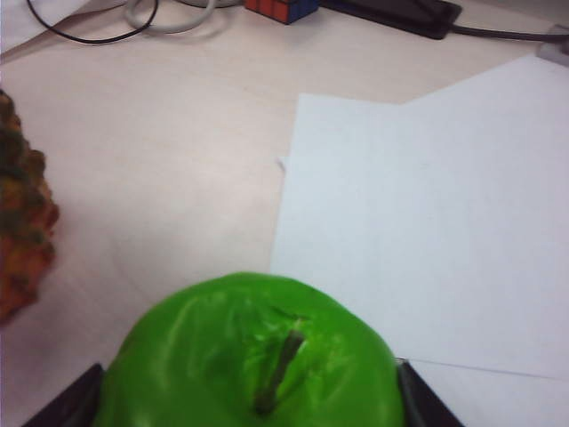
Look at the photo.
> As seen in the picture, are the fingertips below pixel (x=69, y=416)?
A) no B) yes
A
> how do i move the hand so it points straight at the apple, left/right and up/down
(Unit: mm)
left 2 mm, then up 6 mm
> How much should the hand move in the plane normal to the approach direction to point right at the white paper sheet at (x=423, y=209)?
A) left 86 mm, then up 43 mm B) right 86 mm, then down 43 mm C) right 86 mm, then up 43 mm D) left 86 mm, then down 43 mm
B
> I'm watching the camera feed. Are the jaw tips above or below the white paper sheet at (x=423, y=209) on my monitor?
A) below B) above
A
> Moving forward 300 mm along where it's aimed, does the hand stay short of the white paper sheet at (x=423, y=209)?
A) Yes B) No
B
